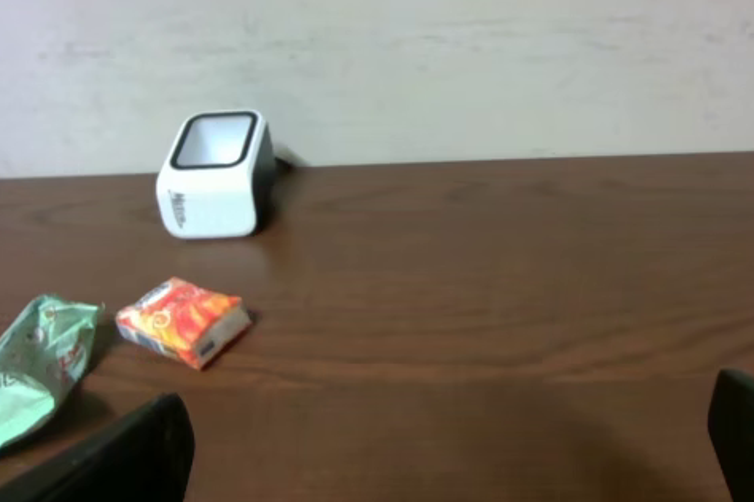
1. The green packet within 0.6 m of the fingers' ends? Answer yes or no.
Yes.
